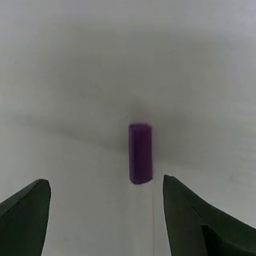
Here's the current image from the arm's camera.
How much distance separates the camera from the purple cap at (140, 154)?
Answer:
Roughly 16.5 cm
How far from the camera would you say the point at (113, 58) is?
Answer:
Roughly 16.3 cm
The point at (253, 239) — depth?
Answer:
Roughly 7.5 cm
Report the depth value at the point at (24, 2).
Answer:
Roughly 16.8 cm
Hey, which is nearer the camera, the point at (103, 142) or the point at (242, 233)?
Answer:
The point at (242, 233)
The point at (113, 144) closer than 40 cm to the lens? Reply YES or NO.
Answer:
YES
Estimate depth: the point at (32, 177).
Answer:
Roughly 19.5 cm
